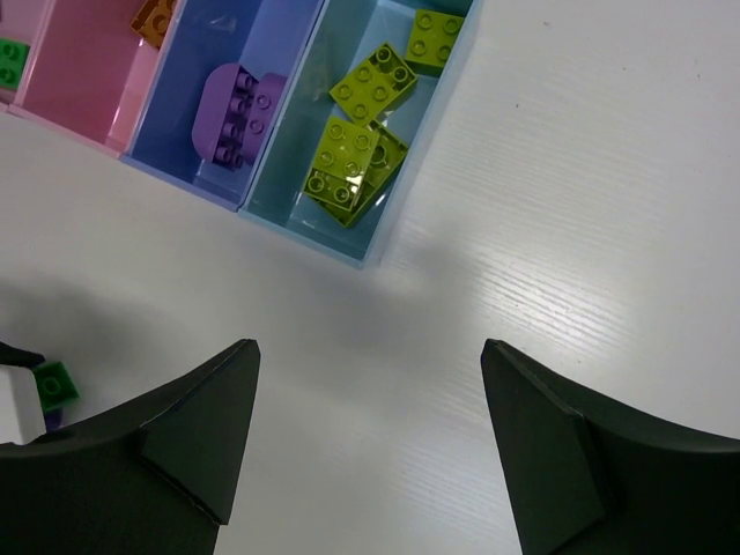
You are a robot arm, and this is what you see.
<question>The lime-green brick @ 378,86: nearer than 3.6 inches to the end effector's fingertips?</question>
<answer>no</answer>
